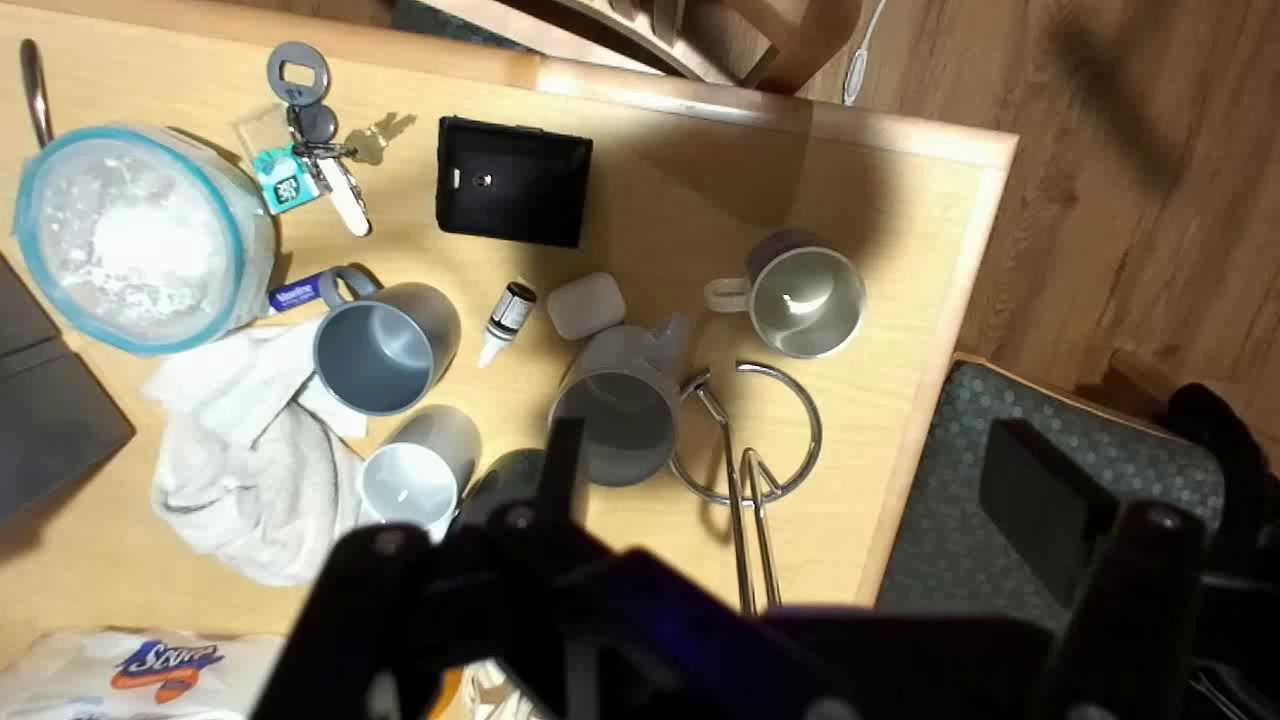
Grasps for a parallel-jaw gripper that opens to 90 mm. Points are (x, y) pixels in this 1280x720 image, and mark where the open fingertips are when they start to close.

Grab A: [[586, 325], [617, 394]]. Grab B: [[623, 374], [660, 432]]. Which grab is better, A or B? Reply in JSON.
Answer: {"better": "A", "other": "too_narrow"}

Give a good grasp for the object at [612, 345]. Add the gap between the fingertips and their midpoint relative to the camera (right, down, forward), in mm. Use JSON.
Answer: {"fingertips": [[590, 469], [695, 431]], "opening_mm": 83, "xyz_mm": [-2, 64, 537]}

